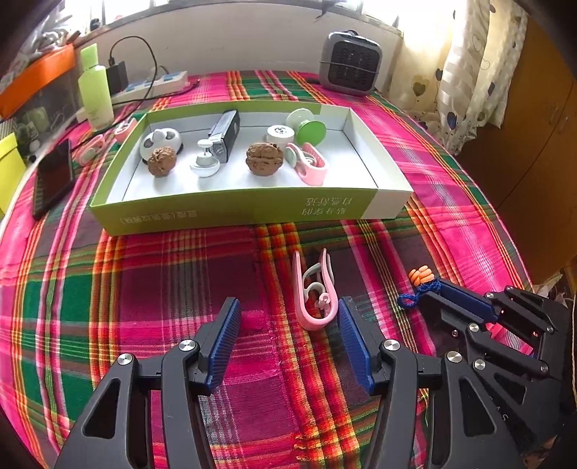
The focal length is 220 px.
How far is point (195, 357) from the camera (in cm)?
7.2
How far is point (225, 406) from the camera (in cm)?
9.3
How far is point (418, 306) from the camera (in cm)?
13.5
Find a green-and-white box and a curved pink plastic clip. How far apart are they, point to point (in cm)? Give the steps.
Green-and-white box: at (273, 196), depth ≈ 13.5 cm
Curved pink plastic clip: at (327, 303), depth ≈ 12.5 cm
Offset across the image ≈ 7.2 cm
Depth offset = 13.5 - 12.5 = 1.0 cm
Straight-line distance = √(offset across the image² + depth offset²) = √(7.2² + 1.0²) = 7.3 cm
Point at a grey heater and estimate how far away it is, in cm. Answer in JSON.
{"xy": [345, 65], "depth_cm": 30.7}
